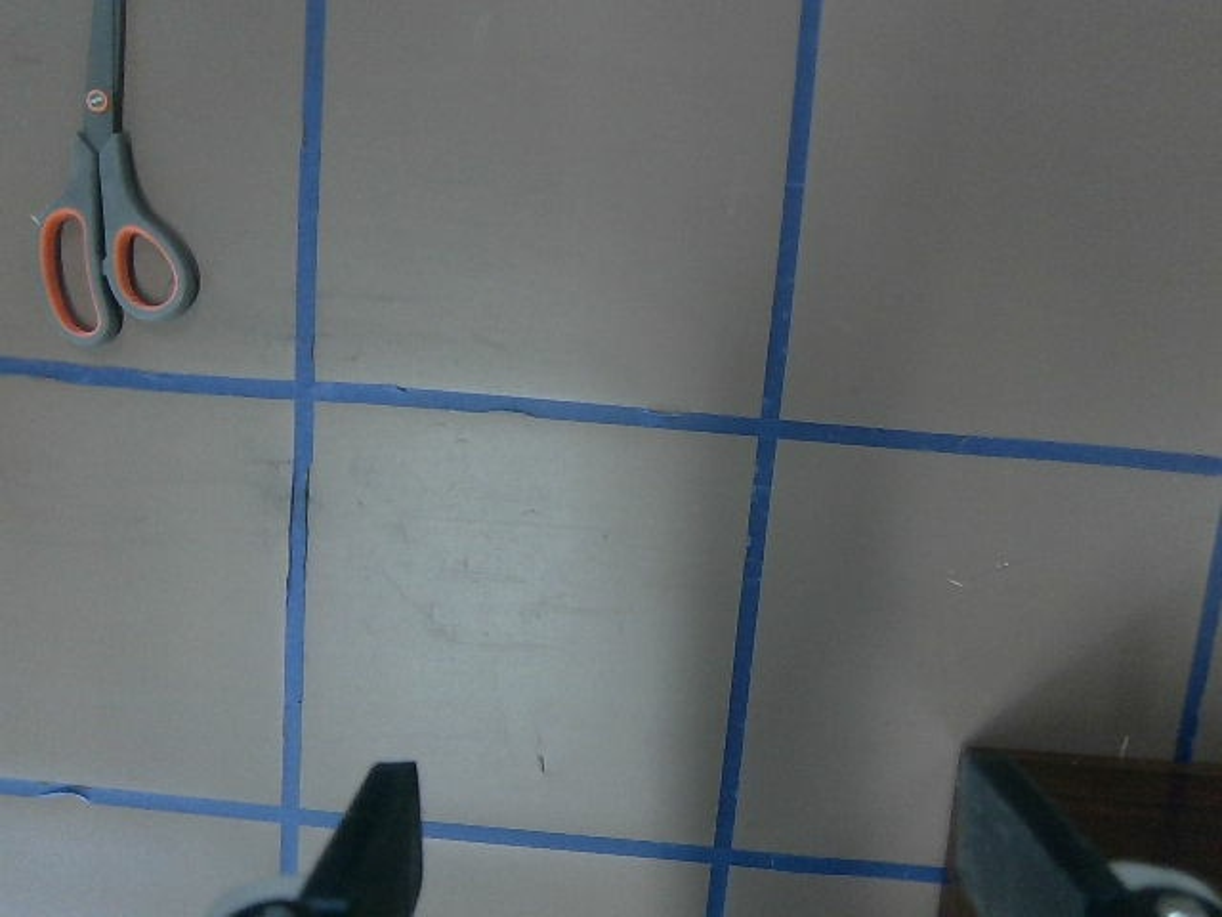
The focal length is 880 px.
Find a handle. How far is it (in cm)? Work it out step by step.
Pixel: (128, 218)
Opposite edges: (101, 181), (174, 315)
Span in the image = √((174 − 101)² + (315 − 181)²) = 153 px
Physical span ≈ 7.6 cm
Depth = focal length × physical span ÷ span in the image = 880 × 7.6 ÷ 153 = 43.7 cm
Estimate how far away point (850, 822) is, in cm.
48.5
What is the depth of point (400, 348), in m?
0.457
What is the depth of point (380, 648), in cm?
48.0
